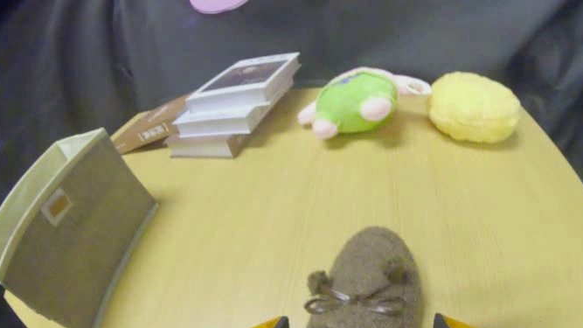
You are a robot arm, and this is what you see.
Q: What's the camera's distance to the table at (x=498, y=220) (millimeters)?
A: 273
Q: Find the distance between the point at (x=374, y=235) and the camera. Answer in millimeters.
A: 233
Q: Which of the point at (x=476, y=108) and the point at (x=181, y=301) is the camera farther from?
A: point at (x=476, y=108)
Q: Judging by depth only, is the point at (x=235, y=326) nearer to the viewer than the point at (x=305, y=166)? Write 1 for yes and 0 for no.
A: 1
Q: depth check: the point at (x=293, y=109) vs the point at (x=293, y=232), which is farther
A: point at (x=293, y=109)
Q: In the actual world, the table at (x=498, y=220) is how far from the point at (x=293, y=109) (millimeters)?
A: 486
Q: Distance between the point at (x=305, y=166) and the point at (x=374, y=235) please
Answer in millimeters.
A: 230
